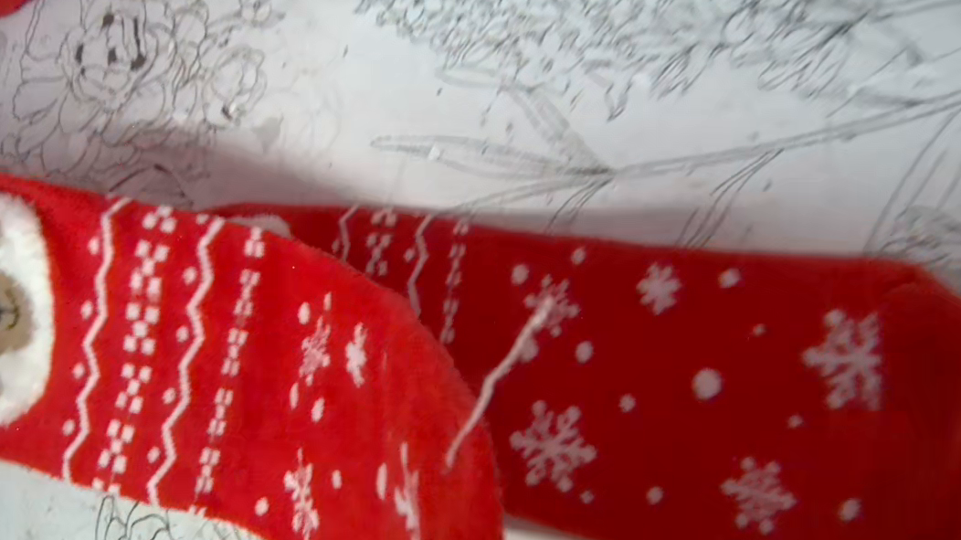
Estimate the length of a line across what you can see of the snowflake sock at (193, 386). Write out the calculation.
Real span ~ 8.5 cm
Edge pixels: (131, 500), (277, 234)
Apparent span = sqrt((277 - 131)**2 + (500 - 234)**2) = 303 px
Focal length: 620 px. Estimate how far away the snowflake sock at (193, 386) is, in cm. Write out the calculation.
Depth = focal length * real span / apparent span = 620 * 8.5 / 303 = 17.4 cm
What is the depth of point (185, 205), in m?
0.243
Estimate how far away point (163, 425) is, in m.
0.172
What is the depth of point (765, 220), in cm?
17.4
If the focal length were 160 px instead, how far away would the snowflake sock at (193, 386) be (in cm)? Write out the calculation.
Depth = focal length * real span / apparent span = 160 * 8.5 / 303 = 4.5 cm
